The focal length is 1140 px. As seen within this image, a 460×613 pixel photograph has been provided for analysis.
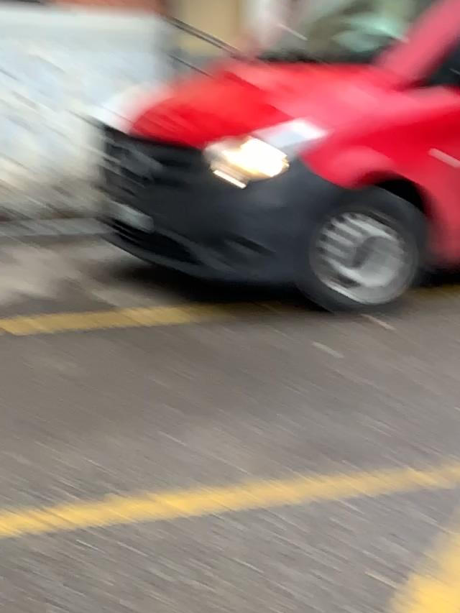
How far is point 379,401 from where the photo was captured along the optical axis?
4.40 meters

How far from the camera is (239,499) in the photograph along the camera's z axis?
329 centimetres

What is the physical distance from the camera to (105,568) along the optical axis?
115 inches

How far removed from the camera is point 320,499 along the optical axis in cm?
333

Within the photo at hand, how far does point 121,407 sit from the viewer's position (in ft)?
14.0
